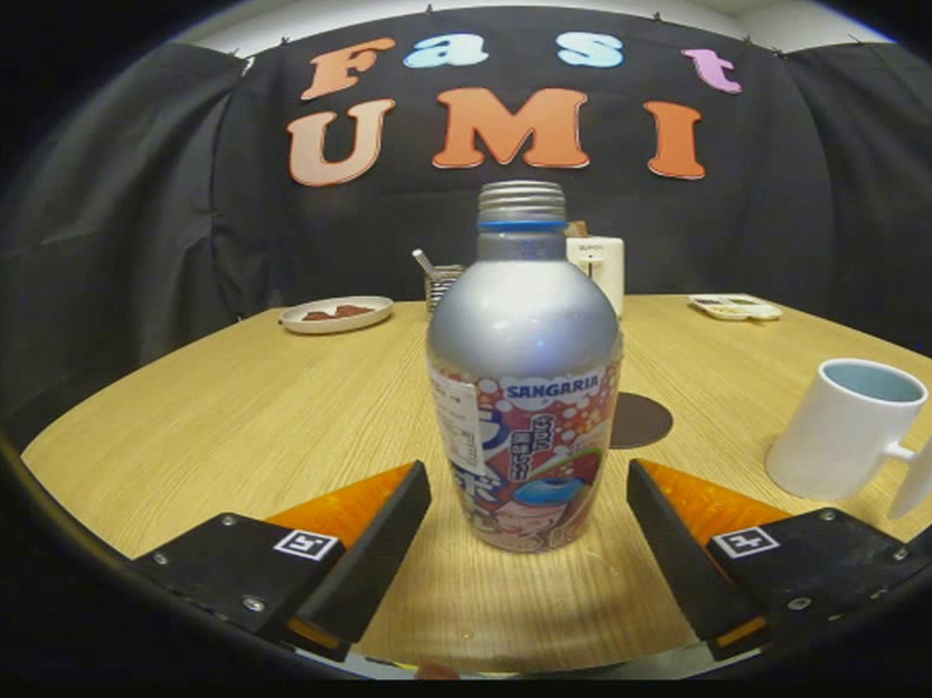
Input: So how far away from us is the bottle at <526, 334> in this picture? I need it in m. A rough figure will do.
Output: 0.10
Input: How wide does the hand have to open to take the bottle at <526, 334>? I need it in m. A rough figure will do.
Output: 0.06
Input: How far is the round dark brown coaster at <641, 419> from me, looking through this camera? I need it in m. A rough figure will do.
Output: 0.24
